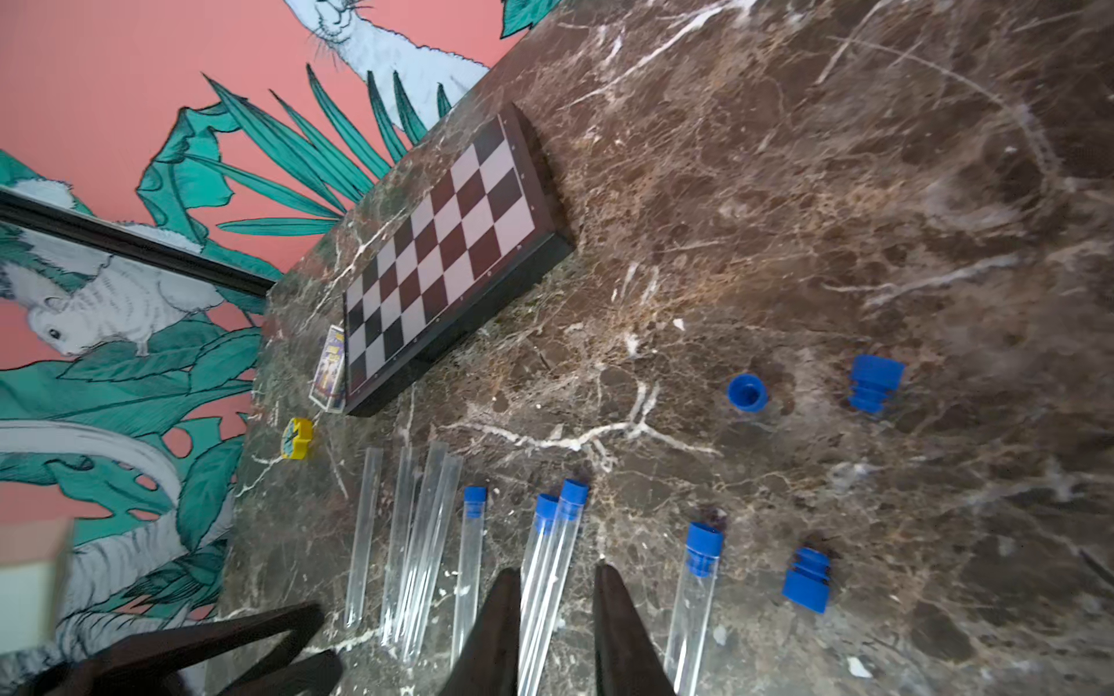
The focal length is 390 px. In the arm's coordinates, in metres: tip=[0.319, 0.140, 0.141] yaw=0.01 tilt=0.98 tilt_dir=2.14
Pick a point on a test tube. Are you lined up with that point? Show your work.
Test tube: pixel (705, 540)
Going straight down, the gripper lands at: (709, 541)
Offset right in the picture ≈ -0.002 m
Offset up in the picture ≈ 0.000 m
Picture right, in the arm's axes = (cos(yaw), sin(yaw)) = (cos(0.01), sin(0.01)) = (1.000, 0.010)
Picture up, in the arm's axes = (-sin(yaw), cos(yaw)) = (-0.010, 1.000)
Move = offset right × picture right + offset up × picture up = -0.002 × (1.000, 0.010) + 0.000 × (-0.010, 1.000) = (-0.002, 0.000) m
New position = tip + move = (0.319, 0.140) + (-0.002, 0.000) = (0.317, 0.140) m
Distance to move = √((-0.002)² + 0.000²) = 0.002 m
Lined up (within 0.02 m)? 0.002 < 0.02, so yes
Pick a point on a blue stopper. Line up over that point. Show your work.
Blue stopper: pixel (876, 373)
Going straight down, the gripper lands at: (709, 541)
Offset right in the picture ≈ 0.074 m
Offset up in the picture ≈ 0.063 m
Picture right, in the arm's axes = (cos(yaw), sin(yaw)) = (cos(0.01), sin(0.01)) = (1.000, 0.010)
Picture up, in the arm's axes = (-sin(yaw), cos(yaw)) = (-0.010, 1.000)
Move = offset right × picture right + offset up × picture up = 0.074 × (1.000, 0.010) + 0.063 × (-0.010, 1.000) = (0.073, 0.064) m
New position = tip + move = (0.319, 0.140) + (0.073, 0.064) = (0.392, 0.204) m
Distance to move = √(0.073² + 0.064²) = 0.097 m
Lined up before moving (within 0.02 m)? 0.097 ≥ 0.02, so no
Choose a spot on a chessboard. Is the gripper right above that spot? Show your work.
Chessboard: pixel (481, 238)
Going straight down, the gripper lands at: (709, 541)
Offset right in the picture ≈ -0.147 m
Offset up in the picture ≈ 0.199 m
Picture right, in the arm's axes = (cos(yaw), sin(yaw)) = (cos(0.01), sin(0.01)) = (1.000, 0.010)
Picture up, in the arm's axes = (-sin(yaw), cos(yaw)) = (-0.010, 1.000)
Move = offset right × picture right + offset up × picture up = -0.147 × (1.000, 0.010) + 0.199 × (-0.010, 1.000) = (-0.149, 0.198) m
New position = tip + move = (0.319, 0.140) + (-0.149, 0.198) = (0.170, 0.338) m
Distance to move = √((-0.149)² + 0.198²) = 0.248 m
Lined up (within 0.02 m)? 0.248 ≥ 0.02, so no
